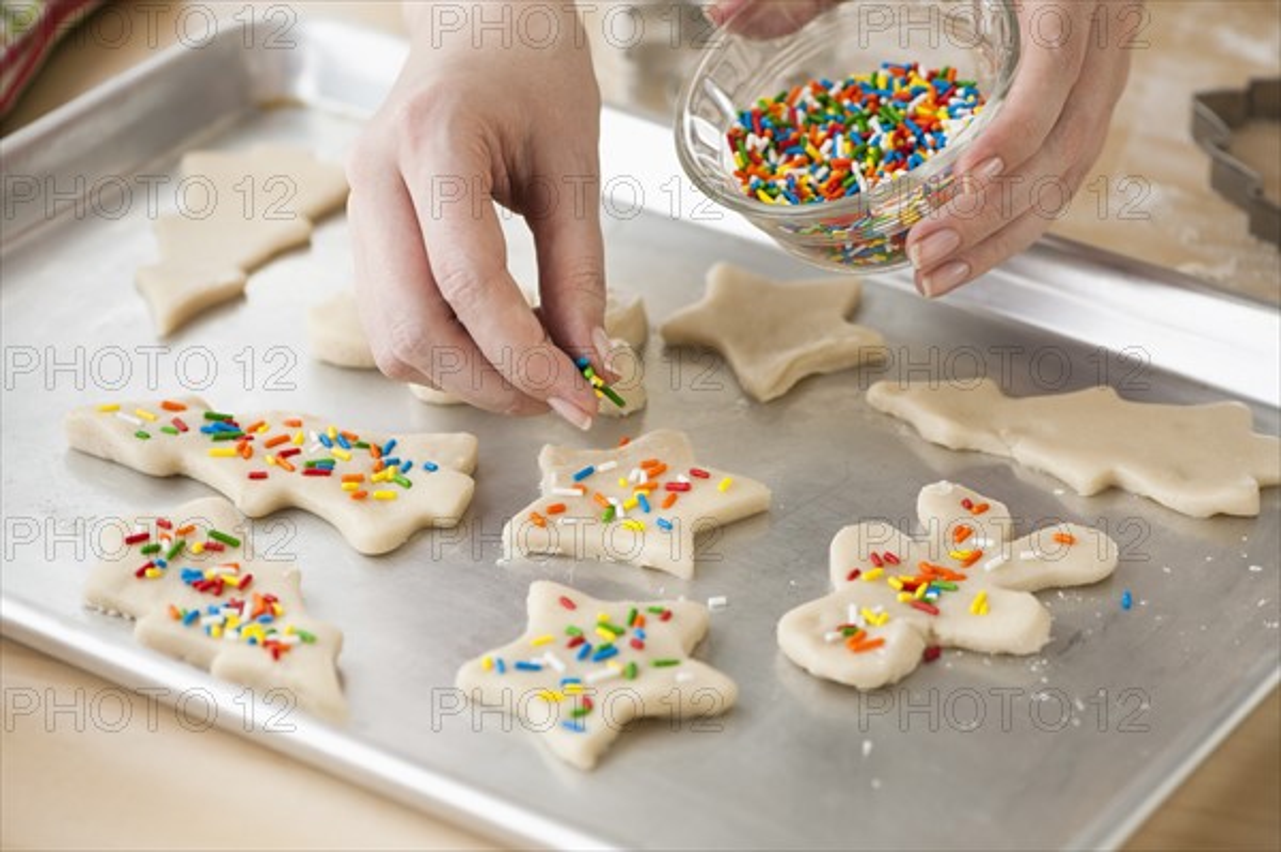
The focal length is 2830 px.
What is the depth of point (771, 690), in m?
0.633
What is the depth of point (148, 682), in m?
0.628
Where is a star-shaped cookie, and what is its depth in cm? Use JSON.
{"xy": [289, 466], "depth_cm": 69.0}
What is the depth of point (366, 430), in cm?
71.9
